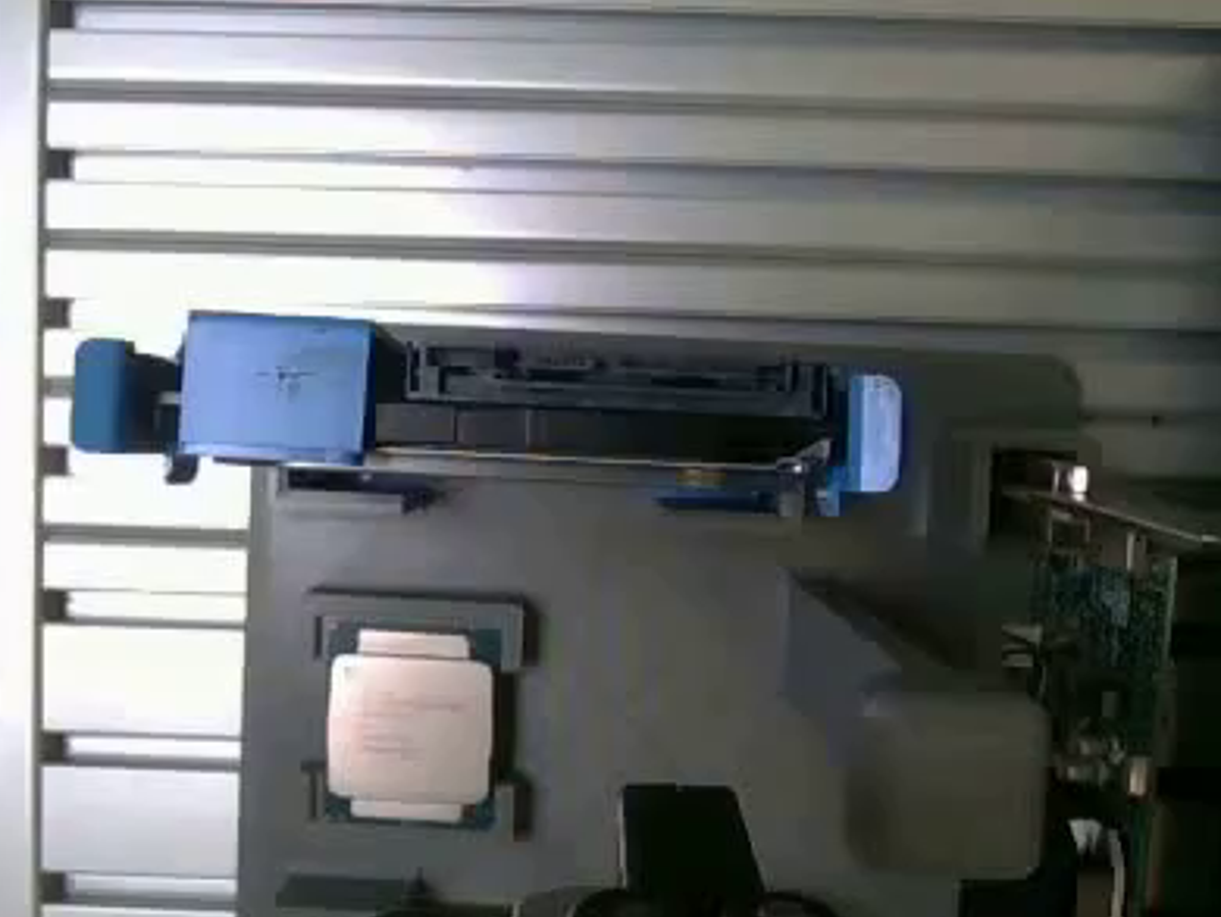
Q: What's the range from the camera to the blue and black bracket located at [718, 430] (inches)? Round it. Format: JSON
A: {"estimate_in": 7}
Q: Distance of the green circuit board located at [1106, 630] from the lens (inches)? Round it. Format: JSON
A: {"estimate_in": 10}
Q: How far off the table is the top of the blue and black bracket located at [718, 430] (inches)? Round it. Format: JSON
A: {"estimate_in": 7}
